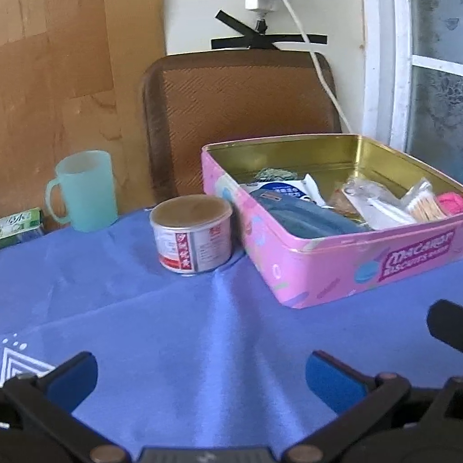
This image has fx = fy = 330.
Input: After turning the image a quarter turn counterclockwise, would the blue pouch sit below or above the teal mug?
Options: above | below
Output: above
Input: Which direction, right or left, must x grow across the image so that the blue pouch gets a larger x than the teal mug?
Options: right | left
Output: right
